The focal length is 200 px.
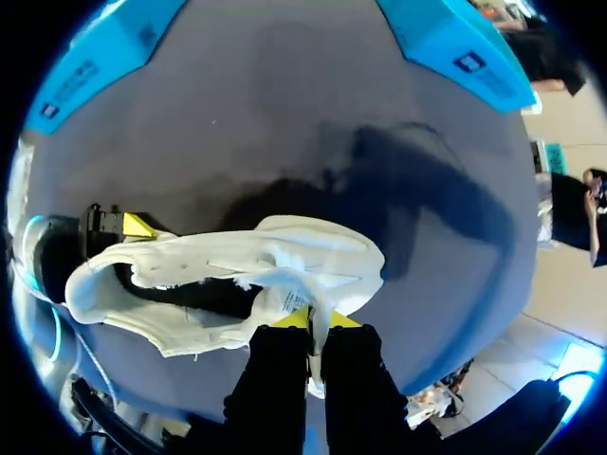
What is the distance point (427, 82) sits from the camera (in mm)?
220

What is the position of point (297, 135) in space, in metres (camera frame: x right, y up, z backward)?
(-0.021, 0.103, -0.192)

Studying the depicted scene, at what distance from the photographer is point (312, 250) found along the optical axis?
149 millimetres

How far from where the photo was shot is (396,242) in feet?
0.749

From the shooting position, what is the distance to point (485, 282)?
0.288m

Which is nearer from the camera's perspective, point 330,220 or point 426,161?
point 330,220

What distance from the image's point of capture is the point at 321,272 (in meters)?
0.145

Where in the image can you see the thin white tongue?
(295, 300)

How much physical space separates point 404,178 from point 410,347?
25.5 centimetres

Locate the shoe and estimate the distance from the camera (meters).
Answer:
[203,294], 0.183 meters

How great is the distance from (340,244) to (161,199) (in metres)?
0.192

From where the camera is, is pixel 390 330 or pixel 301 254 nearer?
pixel 301 254

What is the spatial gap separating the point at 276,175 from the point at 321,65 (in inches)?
6.33

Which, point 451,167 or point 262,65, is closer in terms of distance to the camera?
point 262,65

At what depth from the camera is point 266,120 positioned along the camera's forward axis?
18.3 centimetres

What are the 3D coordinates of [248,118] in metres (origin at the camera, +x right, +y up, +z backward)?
(-0.072, 0.123, -0.178)

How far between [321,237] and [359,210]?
0.080m

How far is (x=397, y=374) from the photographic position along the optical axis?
259 millimetres

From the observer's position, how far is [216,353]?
0.639 ft
